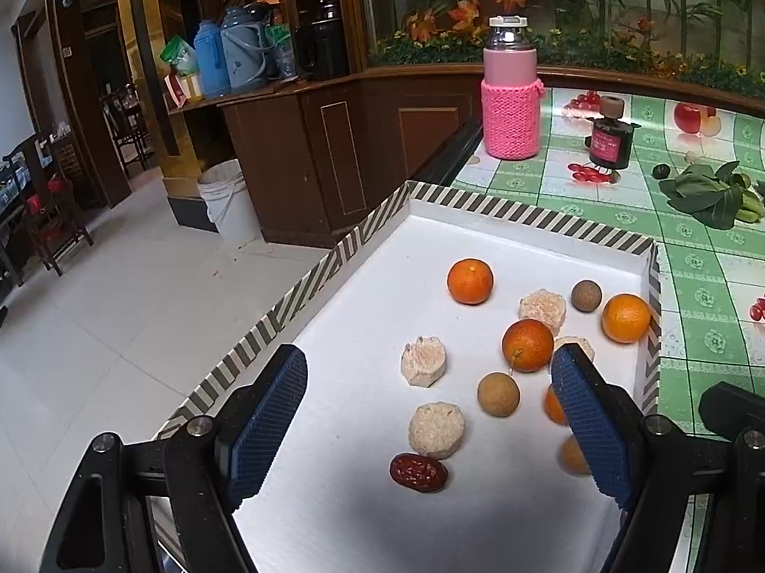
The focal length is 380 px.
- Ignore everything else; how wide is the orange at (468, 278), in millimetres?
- ~31 mm
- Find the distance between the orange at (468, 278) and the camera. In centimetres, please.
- ~24.7 cm
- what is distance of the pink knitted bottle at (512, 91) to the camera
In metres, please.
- ~0.415 m
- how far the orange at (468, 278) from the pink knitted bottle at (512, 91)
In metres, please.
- ~0.277 m
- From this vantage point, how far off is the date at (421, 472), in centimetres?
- ~15.3 cm
